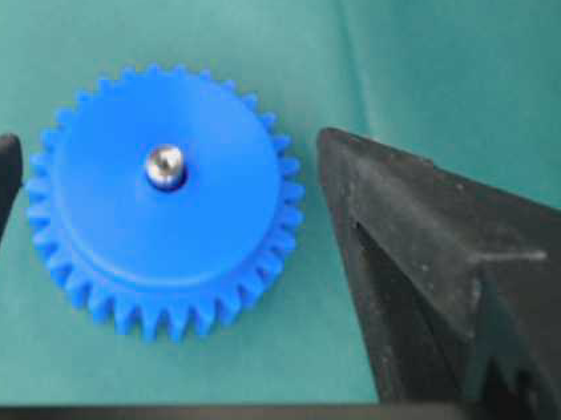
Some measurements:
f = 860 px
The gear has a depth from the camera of 10.6 inches.
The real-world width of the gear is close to 3.6 inches.
